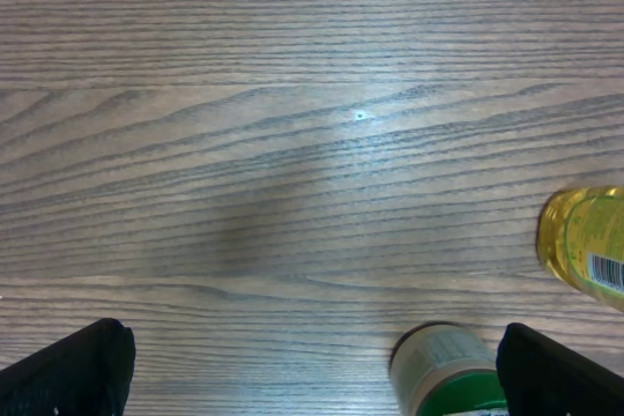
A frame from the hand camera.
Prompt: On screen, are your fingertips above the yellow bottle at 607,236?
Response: No

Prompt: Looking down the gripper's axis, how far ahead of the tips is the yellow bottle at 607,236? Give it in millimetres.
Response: 90 millimetres

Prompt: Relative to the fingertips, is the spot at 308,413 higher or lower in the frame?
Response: Lower

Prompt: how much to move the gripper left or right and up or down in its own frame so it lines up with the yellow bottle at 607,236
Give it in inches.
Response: Right by 5.8 inches / down by 0.8 inches

